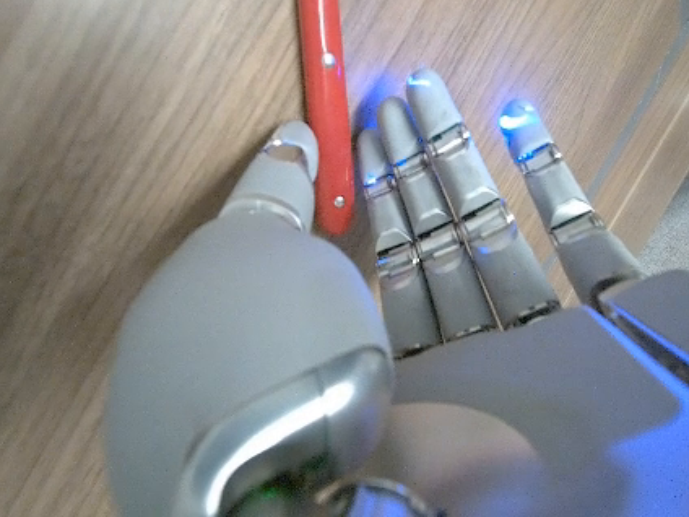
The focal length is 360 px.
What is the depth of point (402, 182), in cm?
11.7
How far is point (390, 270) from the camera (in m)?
0.11
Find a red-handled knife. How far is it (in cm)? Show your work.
Position in the image: (324, 86)
Edges: (302, 84), (344, 80)
Span in pixels = √((344 − 302)² + (84 − 80)²) = 42 px
Real span ≈ 1.4 cm
Depth = focal length × real span ÷ span in pixels = 360 × 1.4 ÷ 42 = 12.0 cm
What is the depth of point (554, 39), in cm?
20.0
